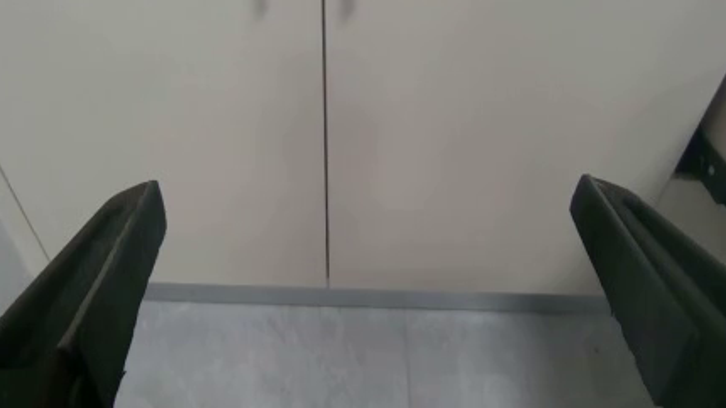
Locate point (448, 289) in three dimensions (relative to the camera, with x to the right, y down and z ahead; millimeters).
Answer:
(113, 113, 738)

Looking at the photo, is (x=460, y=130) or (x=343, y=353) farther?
(x=343, y=353)

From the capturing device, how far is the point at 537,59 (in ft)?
1.676

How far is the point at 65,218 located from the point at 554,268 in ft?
1.976

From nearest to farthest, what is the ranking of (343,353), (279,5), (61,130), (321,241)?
(279,5) → (61,130) → (321,241) → (343,353)

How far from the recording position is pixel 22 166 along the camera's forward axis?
0.590m

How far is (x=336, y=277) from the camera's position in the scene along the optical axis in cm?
73.2

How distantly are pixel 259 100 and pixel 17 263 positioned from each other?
0.407 meters

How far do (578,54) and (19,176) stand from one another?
0.594m

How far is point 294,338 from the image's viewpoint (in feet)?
2.678

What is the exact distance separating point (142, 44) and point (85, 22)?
0.052 meters

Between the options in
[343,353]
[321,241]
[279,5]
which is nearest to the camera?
[279,5]

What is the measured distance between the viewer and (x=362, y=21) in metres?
0.485

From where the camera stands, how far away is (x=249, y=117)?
548 mm

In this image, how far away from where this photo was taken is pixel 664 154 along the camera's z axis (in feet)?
1.901

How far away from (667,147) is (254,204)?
0.438 meters

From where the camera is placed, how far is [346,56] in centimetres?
50.7

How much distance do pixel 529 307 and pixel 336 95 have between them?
1.681ft

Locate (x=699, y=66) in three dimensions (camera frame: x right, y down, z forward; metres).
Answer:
(0.303, -0.124, 0.515)

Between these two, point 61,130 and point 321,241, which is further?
point 321,241

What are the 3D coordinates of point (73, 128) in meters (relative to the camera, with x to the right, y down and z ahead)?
(-0.301, -0.078, 0.559)

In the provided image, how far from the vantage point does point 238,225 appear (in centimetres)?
65.3

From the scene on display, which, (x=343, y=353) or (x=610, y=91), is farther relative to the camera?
(x=343, y=353)
